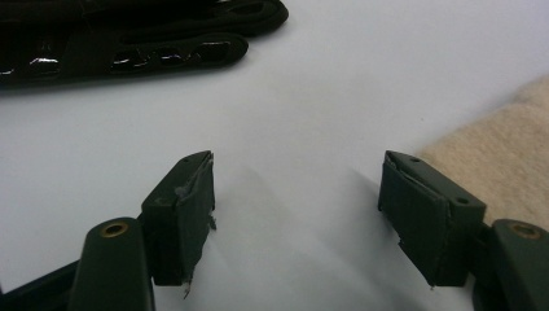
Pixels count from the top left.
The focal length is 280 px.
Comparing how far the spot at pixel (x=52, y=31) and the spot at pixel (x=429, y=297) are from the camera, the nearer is the spot at pixel (x=429, y=297).
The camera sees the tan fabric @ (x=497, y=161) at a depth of eleven centimetres.
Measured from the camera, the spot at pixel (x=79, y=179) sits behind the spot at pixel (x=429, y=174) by four centimetres.
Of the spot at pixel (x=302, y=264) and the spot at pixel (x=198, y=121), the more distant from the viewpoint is the spot at pixel (x=198, y=121).
